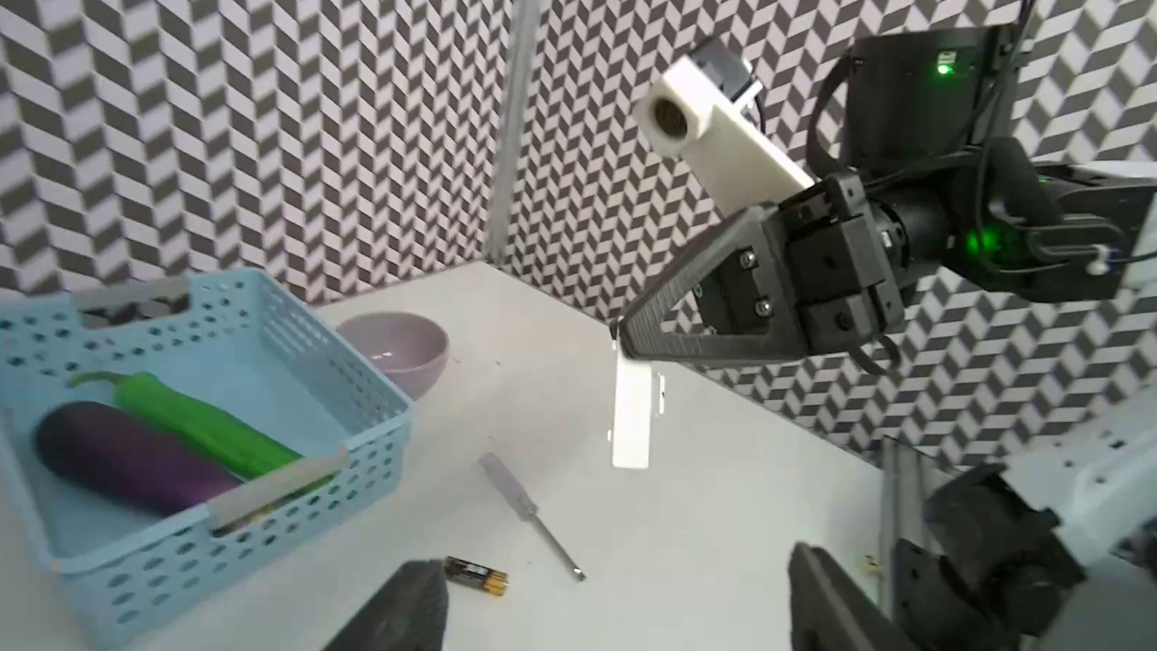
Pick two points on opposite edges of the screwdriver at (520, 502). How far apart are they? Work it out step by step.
True size ≈ 13.8 cm
Opposite edges: (483, 455), (583, 580)
Size in the image = √((583 − 483)² + (580 − 455)²) = 160 px
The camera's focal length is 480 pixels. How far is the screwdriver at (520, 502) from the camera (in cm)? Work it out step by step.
Distance = focal length × true size / size in the image = 480 × 13.8 / 160 = 41.4 cm
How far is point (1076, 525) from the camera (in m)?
0.308
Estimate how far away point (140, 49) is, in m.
0.434
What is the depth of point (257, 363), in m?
0.517
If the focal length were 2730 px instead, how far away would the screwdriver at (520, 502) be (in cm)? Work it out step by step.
Distance = focal length × true size / size in the image = 2730 × 13.8 / 160 = 235.5 cm
